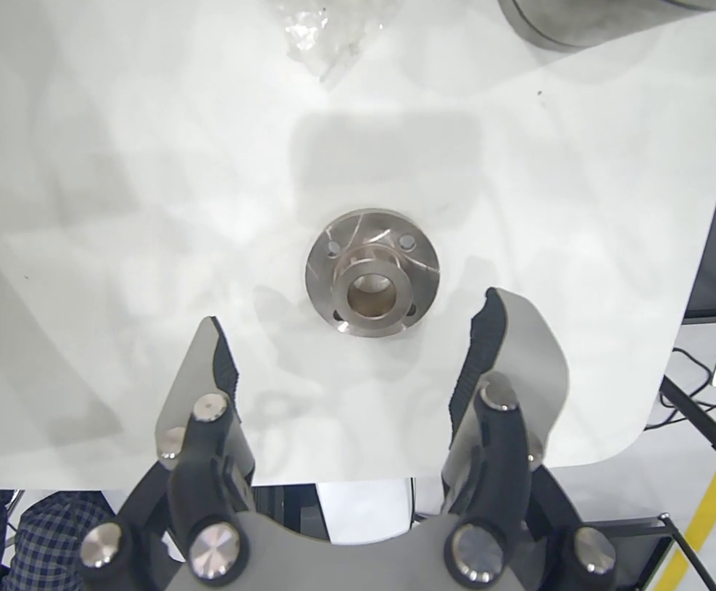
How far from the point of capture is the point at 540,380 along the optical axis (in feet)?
0.294

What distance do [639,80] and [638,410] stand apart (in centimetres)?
16.1

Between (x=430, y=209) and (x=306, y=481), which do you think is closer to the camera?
(x=430, y=209)

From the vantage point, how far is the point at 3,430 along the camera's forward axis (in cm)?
20.7

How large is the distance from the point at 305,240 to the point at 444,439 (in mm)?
134

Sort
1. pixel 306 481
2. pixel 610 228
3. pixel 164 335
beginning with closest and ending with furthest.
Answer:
pixel 610 228 < pixel 164 335 < pixel 306 481

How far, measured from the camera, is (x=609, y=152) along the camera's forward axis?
0.126 meters

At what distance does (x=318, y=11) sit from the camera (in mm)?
113

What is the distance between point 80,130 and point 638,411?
0.295 meters

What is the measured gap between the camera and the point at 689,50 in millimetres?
110

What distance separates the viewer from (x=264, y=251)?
0.492ft

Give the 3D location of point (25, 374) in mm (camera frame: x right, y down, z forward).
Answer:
(-192, 45, 186)

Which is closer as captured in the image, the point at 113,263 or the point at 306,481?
the point at 113,263

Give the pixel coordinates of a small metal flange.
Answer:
[374,275]

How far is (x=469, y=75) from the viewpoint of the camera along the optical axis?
119 mm

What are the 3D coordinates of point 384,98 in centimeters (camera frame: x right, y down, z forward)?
(0.8, -6.9, 12.3)

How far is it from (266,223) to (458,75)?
0.295 feet

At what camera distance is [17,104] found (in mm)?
128
